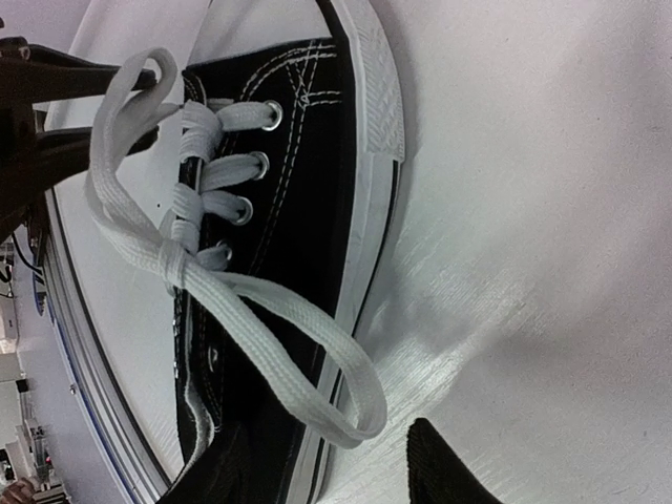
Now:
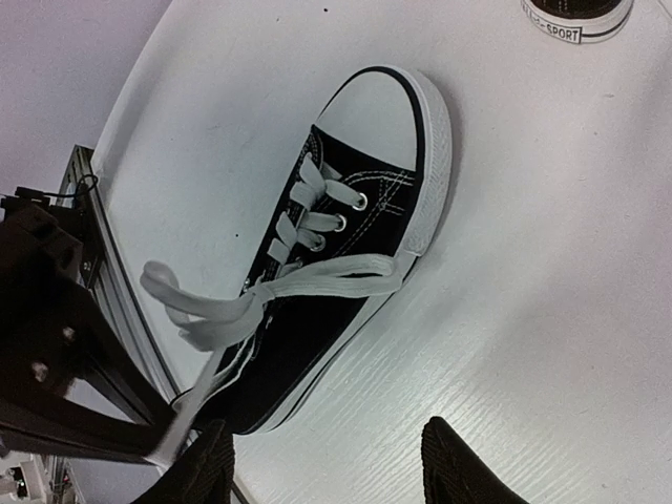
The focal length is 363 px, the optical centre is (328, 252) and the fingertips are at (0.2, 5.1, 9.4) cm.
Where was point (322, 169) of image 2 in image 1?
[209, 104]
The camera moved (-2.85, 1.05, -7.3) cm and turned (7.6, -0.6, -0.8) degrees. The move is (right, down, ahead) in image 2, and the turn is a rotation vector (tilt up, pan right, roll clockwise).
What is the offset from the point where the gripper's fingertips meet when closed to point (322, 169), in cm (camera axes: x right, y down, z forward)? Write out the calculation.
Same point in image 1: (209, 104)
Lens distortion: noticeable, but triangulation still works here
Corrected for the turn = (209, 104) rotated by (-7.6, 0.6, 0.8) degrees = (220, 156)
Disparity in x = 220 - 322 = -102 px
Pixels from centre = 220 - 328 = -108 px
Depth = (focal length × move right - pixels from centre × move ahead) / disparity = (363 × (-2.85) - (-108) × (-7.3)) / (-102) = (-1034.55 - 788.4) / (-102) = -1822.95 / (-102) = 17.9 cm
Right of the camera = (x - centre x) × depth / focal length = (322 - 328) × 17.9 / 363 = -0.3 cm
Down from the camera = (y - centre y) × depth / focal length = (169 - 252) × 17.9 / 363 = -4.1 cm
From the fingertips = (right, down, depth) - fingertips = (-0.3, -4.1, 17.9) - (0.2, 5.1, 9.4) = (-0.5, -9.2, 8.5) cm
Would closing now pinch that exact spot? no
